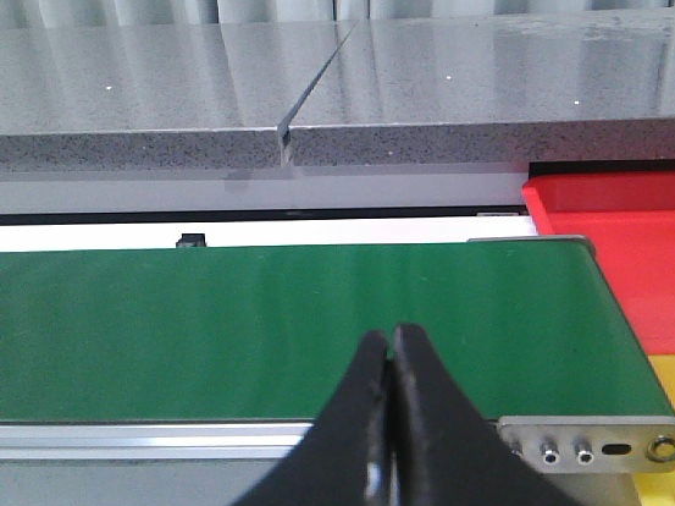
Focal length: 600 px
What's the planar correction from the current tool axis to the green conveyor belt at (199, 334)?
Left 10.2 centimetres, then down 9.9 centimetres.
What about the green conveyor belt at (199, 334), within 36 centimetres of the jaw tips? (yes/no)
Yes.
